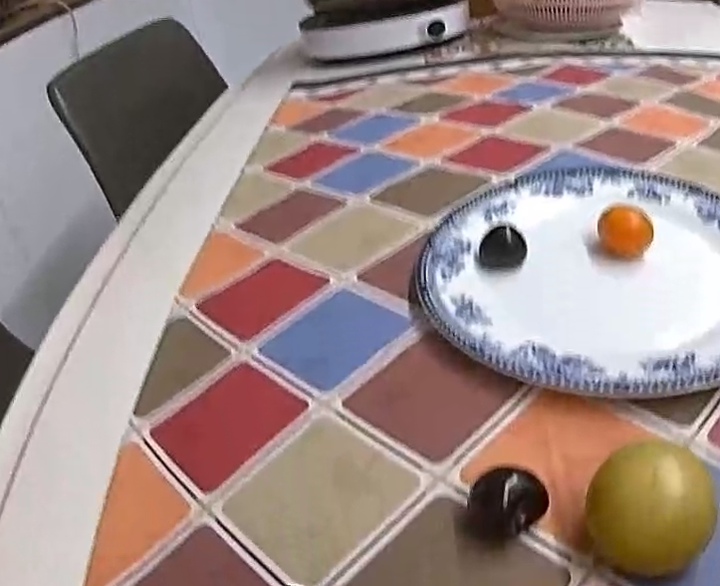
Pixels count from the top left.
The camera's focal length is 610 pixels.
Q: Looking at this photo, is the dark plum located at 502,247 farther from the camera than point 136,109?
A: No
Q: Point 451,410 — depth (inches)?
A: The camera is 10.9 in from point 451,410.
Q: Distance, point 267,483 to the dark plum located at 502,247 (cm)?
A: Roughly 18.3 cm in a straight line.
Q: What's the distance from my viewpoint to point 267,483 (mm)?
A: Close to 268 mm.
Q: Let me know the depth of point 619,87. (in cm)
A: 60.2 cm, roughly.
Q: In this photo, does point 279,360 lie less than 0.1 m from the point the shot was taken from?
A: No
